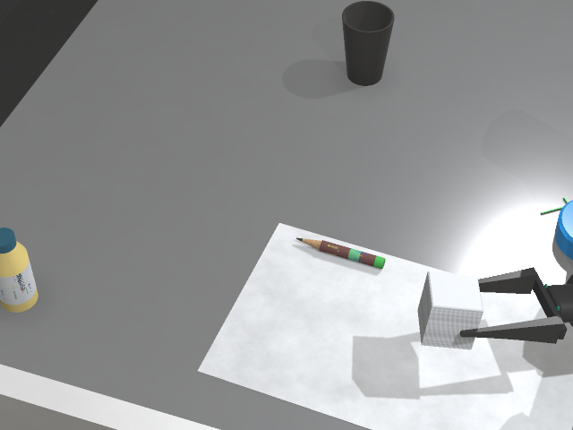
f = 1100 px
> Need to know how much deeper the cup seen at [366, 44] is than the block seen at [448, 310].
[A] 0.48m [B] 1.04m
[A] 0.48m
> the marker seen at [346, 253] further than 0.7m from cam
[A] Yes [B] No
[A] Yes
> Now find how far pixel [219, 325] is from pixel [352, 47].
[A] 0.13m [B] 0.49m [C] 0.26m [D] 0.07m
[B] 0.49m
